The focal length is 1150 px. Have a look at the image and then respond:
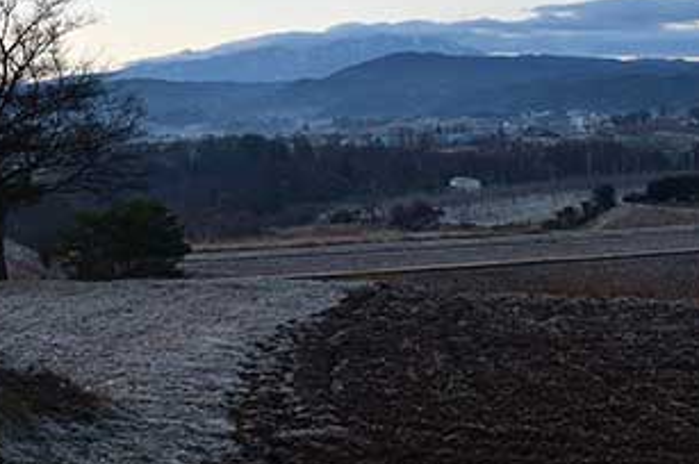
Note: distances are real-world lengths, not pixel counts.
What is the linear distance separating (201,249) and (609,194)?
111ft

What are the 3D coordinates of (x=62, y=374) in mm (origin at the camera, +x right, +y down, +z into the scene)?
(-3769, 1859, 15272)

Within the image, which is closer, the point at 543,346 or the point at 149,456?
the point at 149,456

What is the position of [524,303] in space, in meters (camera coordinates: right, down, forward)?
(3.97, 1.61, 26.21)

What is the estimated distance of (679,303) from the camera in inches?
1055

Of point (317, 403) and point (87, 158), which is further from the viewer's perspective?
point (87, 158)

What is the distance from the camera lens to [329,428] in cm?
1346

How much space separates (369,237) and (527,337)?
136 feet

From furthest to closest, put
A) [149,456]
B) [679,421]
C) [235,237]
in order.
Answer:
[235,237]
[679,421]
[149,456]

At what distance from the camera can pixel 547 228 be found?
222ft

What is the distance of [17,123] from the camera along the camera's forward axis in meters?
31.3

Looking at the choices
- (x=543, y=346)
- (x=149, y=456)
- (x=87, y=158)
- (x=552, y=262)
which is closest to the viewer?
(x=149, y=456)

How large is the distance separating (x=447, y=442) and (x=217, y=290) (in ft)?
49.0

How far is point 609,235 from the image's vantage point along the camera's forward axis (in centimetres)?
5766

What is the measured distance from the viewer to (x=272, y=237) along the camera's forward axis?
66051 mm

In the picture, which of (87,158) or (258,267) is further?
(258,267)

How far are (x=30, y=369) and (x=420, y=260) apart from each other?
3372 centimetres

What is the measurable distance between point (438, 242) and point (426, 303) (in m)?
30.0

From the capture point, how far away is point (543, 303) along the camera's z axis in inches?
1034

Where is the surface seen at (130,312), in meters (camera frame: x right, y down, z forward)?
(-4.26, 1.56, 22.58)

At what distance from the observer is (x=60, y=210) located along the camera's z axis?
6258cm

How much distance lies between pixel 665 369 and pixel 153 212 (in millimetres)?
22567

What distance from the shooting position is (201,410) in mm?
13850
